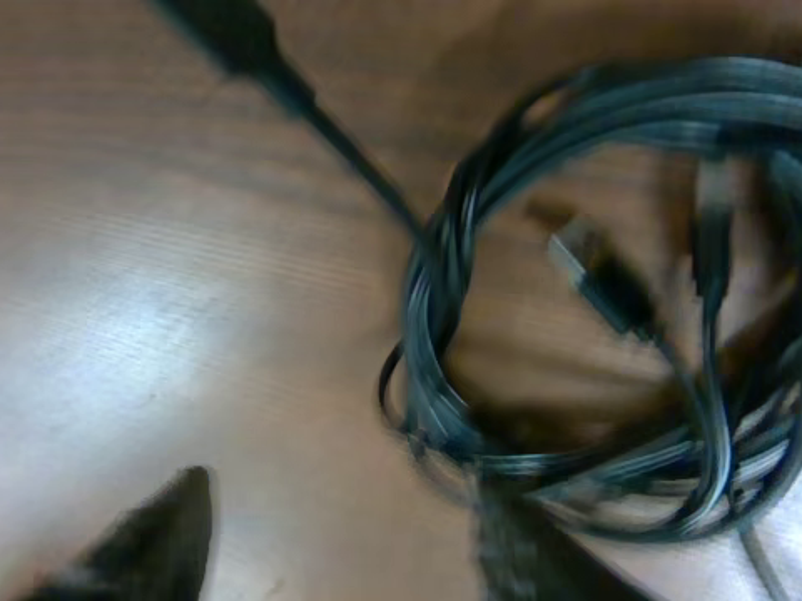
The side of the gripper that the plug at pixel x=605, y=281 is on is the right.
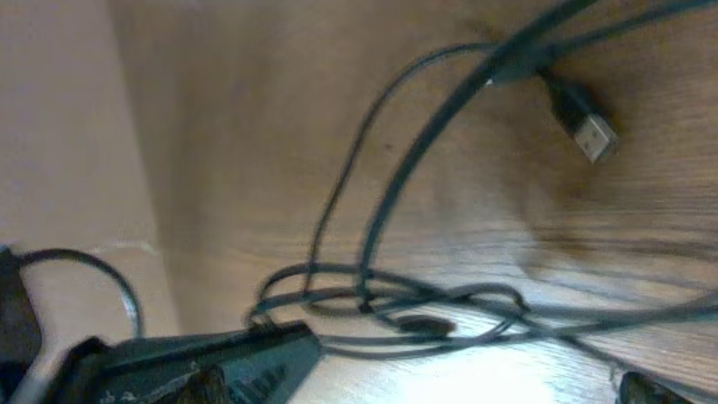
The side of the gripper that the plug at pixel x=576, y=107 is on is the right.
